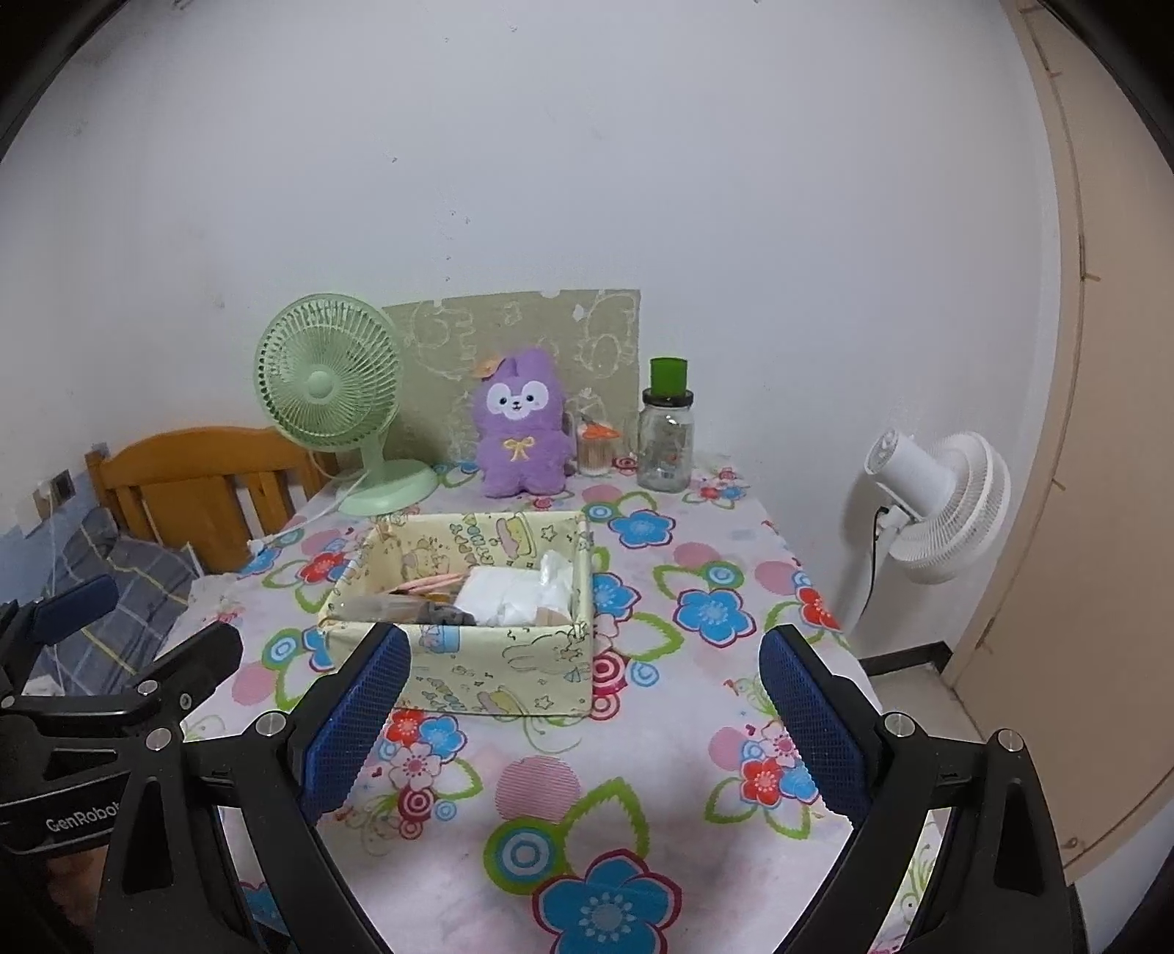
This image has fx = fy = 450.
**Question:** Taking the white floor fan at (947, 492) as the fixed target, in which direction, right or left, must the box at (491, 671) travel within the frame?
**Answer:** right

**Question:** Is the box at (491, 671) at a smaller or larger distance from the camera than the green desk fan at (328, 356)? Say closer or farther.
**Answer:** closer

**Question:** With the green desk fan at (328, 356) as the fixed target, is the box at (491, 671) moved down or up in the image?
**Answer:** up

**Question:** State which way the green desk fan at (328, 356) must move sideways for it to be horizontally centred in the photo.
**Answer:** right

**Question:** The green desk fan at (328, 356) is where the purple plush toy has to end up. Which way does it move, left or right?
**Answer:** left

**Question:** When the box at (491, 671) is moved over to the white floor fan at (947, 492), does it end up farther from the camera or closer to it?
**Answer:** farther

